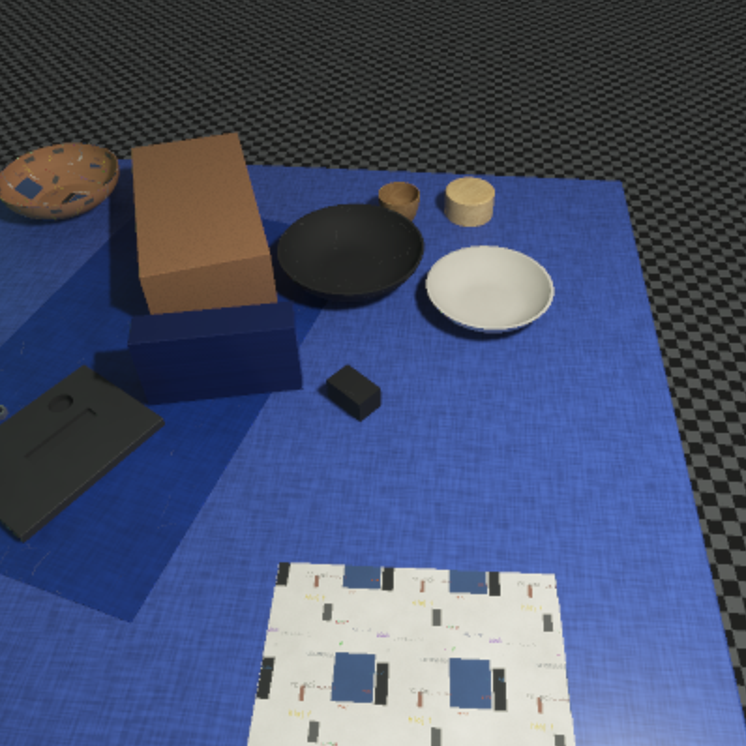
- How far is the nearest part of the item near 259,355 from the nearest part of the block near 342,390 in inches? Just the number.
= 1
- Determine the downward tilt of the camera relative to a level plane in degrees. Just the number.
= 48
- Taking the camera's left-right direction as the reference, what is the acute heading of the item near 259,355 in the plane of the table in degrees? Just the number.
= 7
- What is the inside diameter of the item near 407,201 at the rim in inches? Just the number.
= 2
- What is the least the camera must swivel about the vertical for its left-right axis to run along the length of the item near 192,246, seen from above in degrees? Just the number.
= 75
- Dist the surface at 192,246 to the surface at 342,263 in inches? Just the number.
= 7
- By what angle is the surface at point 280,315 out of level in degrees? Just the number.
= 0
